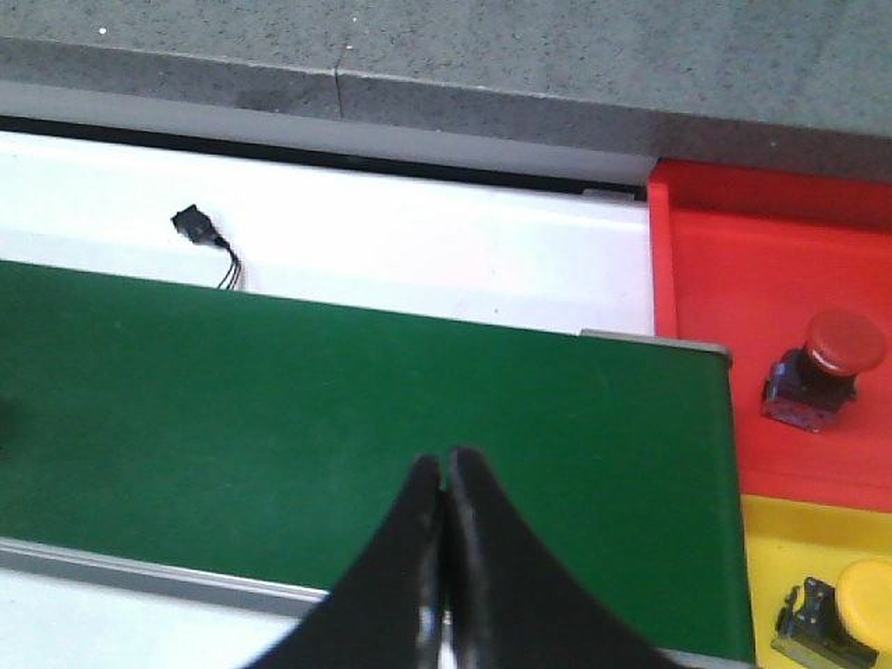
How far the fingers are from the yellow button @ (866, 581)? Approximately 25.2 centimetres.
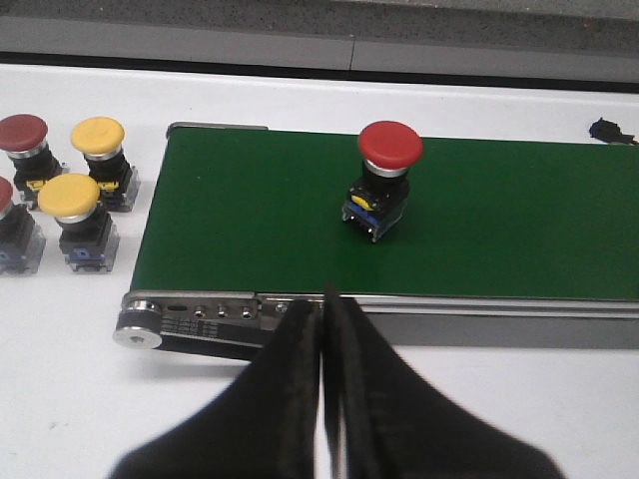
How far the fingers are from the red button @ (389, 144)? Approximately 20.3 centimetres.
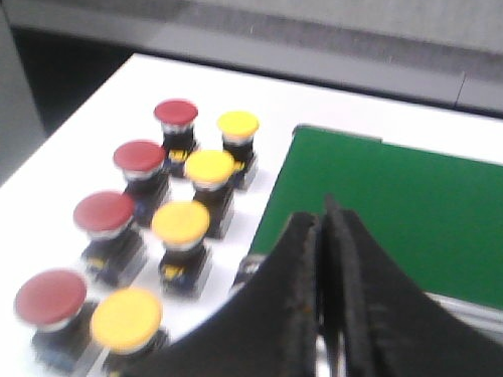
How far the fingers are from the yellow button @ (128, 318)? Approximately 21.6 centimetres.
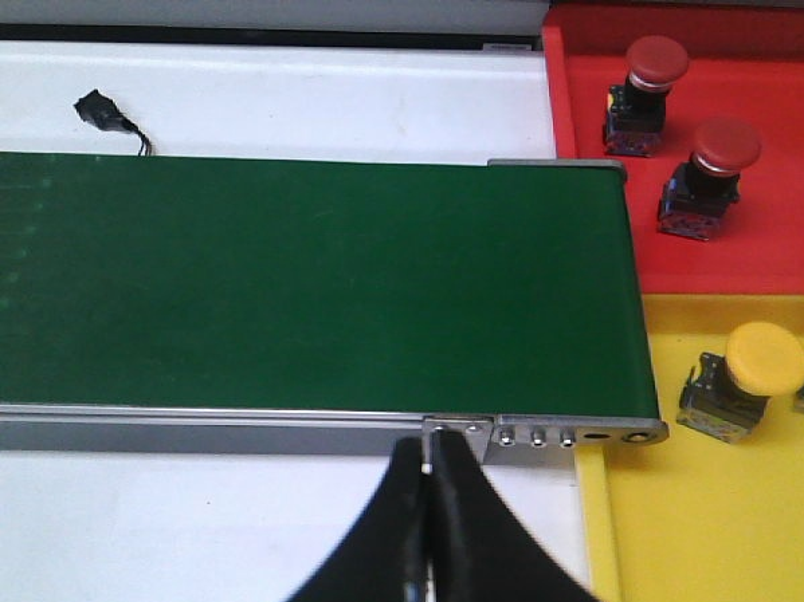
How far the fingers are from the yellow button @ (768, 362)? Approximately 24.4 centimetres.
